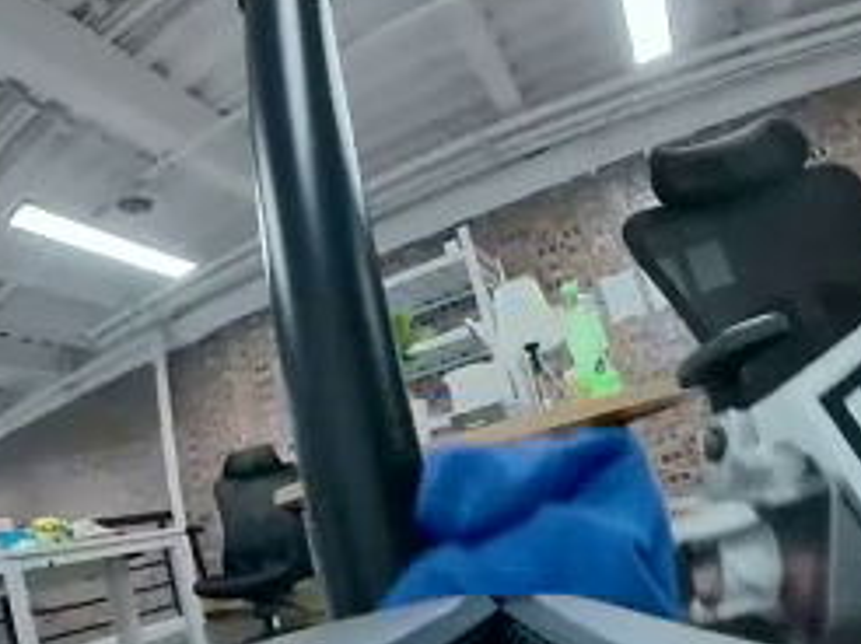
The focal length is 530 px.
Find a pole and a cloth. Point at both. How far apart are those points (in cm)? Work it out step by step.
Pole: pixel (351, 435), depth: about 18.6 cm
Cloth: pixel (484, 491), depth: about 17.6 cm
Offset in the image plane: about 5.1 cm
Depth offset = 18.6 - 17.6 = 1.0 cm
Distance = sqrt(offset in the image plane^2 + depth offset^2) = sqrt(5.1^2 + 1.0^2) = 5.2 cm
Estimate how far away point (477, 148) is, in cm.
323.5
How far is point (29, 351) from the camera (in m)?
4.257
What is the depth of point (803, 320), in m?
0.846
